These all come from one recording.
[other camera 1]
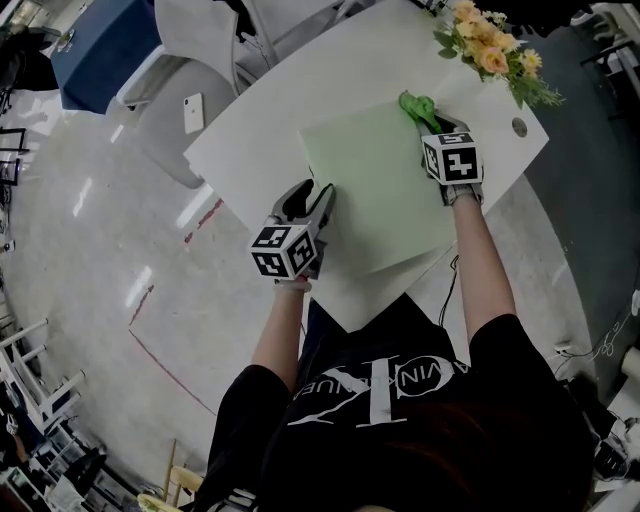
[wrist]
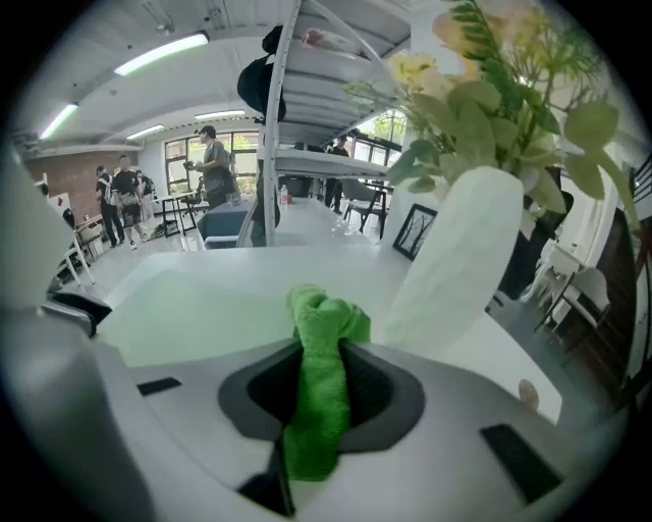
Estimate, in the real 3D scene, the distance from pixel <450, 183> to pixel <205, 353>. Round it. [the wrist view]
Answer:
0.29m
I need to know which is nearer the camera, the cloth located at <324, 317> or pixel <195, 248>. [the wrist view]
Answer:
The cloth located at <324, 317>
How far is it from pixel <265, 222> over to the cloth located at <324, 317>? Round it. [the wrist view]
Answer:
0.47m
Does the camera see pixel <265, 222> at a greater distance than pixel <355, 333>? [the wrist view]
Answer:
Yes
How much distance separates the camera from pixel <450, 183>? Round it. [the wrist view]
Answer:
0.09m
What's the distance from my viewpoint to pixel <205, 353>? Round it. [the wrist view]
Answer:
0.14m
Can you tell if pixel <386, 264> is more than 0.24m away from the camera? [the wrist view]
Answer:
Yes
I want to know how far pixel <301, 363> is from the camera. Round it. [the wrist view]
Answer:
0.08m
